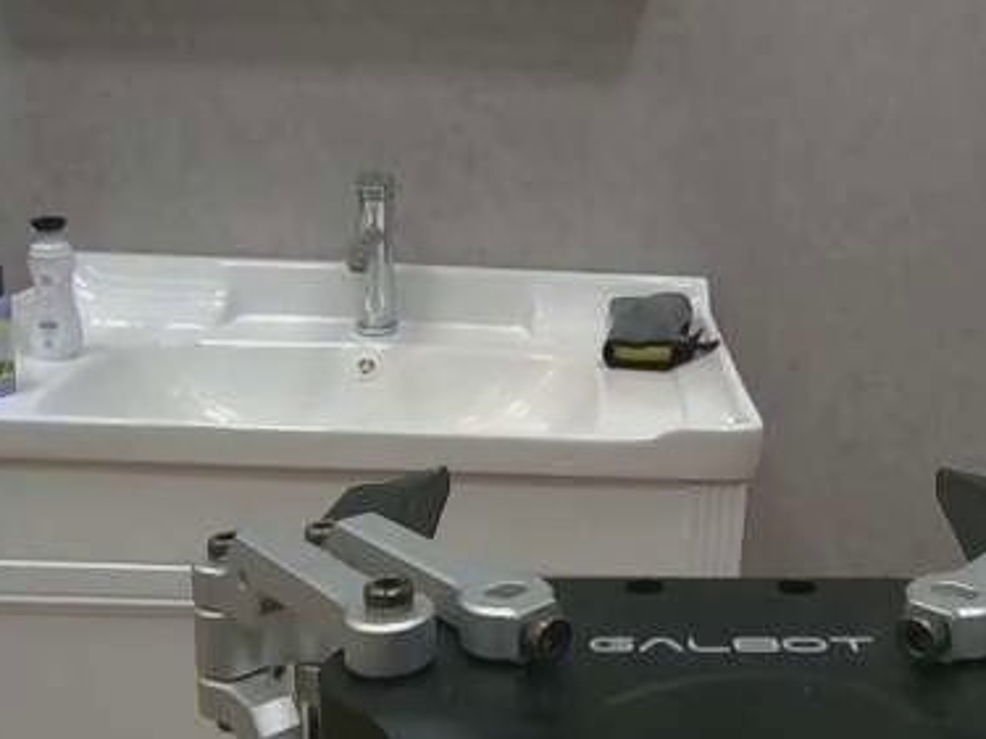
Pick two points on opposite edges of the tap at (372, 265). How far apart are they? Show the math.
Real size ≈ 19.8 cm
Edge pixels: (371, 172), (374, 335)
Size in the image = √((374 − 371)² + (335 − 172)²) = 163 px
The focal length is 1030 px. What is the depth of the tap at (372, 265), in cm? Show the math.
Depth = focal length × real size / size in the image = 1030 × 19.8 / 163 = 125.1 cm
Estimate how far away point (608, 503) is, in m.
0.872
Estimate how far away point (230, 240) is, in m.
1.271
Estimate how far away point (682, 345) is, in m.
1.133
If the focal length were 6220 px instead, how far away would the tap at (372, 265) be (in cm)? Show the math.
Depth = focal length × real size / size in the image = 6220 × 19.8 / 163 = 755.6 cm
